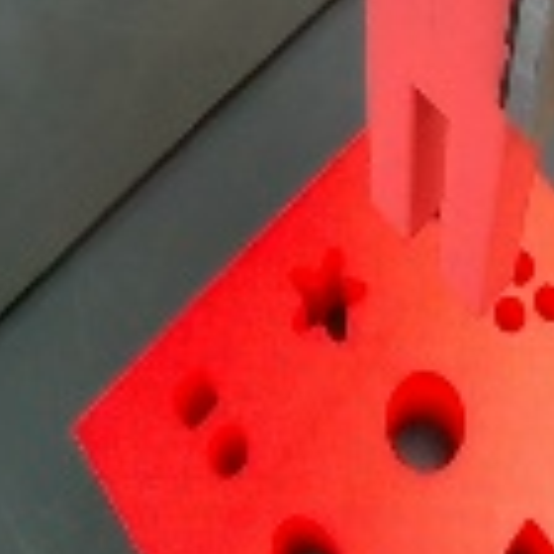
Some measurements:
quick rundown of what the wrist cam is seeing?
A flat red board with several cut-out holes sits on a dark grey surface, with one corner pointing left. Pinkish-red gripper fingers come in from the top right, over the board. A dark seam or edge runs diagonally across the grey area at the upper left.
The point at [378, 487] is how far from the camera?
approx. 34.1 cm
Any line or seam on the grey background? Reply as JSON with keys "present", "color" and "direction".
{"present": true, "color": "black", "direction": "diagonal"}
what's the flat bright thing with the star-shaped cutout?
It's a red board or plate with variously shaped holes cut in it, like a peg or shape-insertion board.
